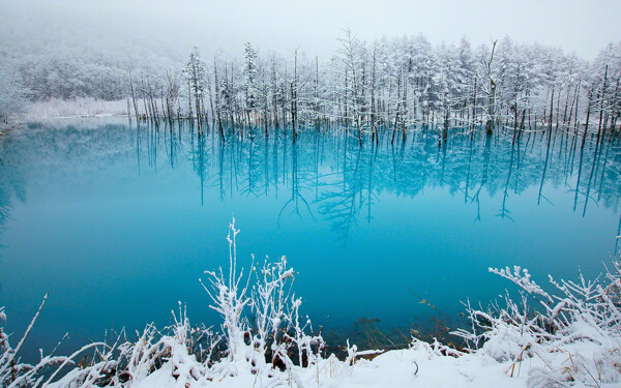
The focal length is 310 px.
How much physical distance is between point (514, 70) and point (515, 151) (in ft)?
101

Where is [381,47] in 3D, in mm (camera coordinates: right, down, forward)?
(12337, -25575, 53438)

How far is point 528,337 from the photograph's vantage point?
10.2 ft

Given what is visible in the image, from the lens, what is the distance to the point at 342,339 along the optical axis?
197 inches

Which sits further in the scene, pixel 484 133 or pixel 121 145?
pixel 484 133

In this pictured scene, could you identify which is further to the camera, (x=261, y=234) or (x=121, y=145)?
(x=121, y=145)

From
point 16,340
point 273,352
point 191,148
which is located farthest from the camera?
point 191,148

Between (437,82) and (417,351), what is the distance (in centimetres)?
4800

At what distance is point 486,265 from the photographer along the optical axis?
735cm

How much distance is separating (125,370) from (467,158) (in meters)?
24.5

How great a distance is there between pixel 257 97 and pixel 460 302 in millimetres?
47187

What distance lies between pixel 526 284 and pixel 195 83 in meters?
46.2

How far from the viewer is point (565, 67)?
54.2 m

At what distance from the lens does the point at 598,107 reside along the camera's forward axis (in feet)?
131

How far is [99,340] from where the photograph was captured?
5082 mm

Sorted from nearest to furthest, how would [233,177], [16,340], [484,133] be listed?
[16,340] → [233,177] → [484,133]

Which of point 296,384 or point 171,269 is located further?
point 171,269

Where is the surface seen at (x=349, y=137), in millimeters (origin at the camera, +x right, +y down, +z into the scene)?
(5107, -7490, 40406)

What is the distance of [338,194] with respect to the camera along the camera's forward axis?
13914mm

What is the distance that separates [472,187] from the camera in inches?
584

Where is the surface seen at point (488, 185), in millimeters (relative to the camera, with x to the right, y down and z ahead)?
(8788, -410, 15203)

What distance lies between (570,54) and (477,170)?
6208 centimetres

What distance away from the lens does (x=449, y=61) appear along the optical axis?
47.8 m
